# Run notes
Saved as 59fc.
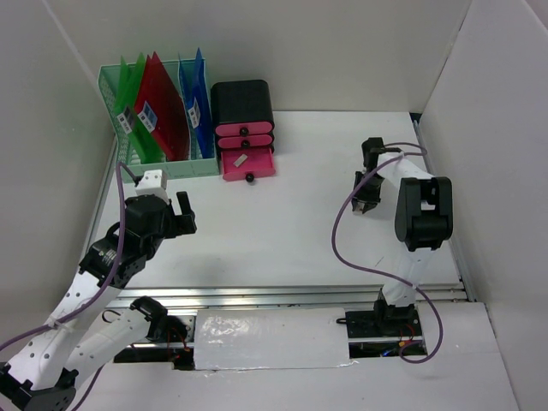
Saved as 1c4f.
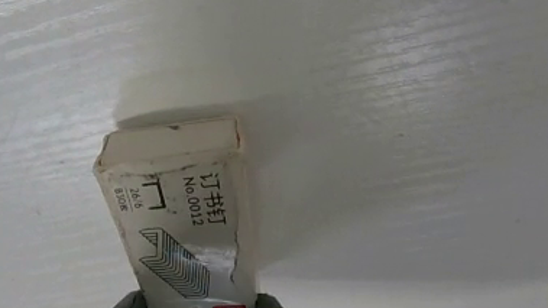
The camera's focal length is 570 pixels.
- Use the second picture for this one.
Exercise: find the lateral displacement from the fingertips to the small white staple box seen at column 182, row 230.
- 0.1 inches to the left
